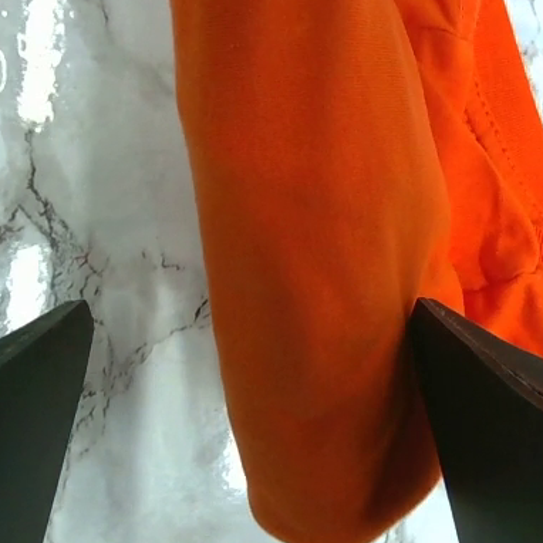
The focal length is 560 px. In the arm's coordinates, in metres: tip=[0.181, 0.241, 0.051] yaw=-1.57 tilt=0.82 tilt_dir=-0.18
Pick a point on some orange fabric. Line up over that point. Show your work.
Orange fabric: pixel (358, 115)
Spot straight below the gripper: (249, 314)
Offset right in the picture ≈ 0.017 m
Offset up in the picture ≈ 0.047 m
Picture right, in the arm's axes = (cos(yaw), sin(yaw)) = (cos(-1.57), sin(-1.57)) = (0.001, -1.000)
Picture up, in the arm's axes = (-sin(yaw), cos(yaw)) = (1.000, 0.001)
Move = offset right × picture right + offset up × picture up = 0.017 × (0.001, -1.000) + 0.047 × (1.000, 0.001) = (0.047, -0.017) m
New position = tip + move = (0.181, 0.241) + (0.047, -0.017) = (0.228, 0.224) m
Length of the move = √(0.047² + (-0.017)²) = 0.050 m
Lined up before the move (within 0.02 m)? 0.050 ≥ 0.02, so no
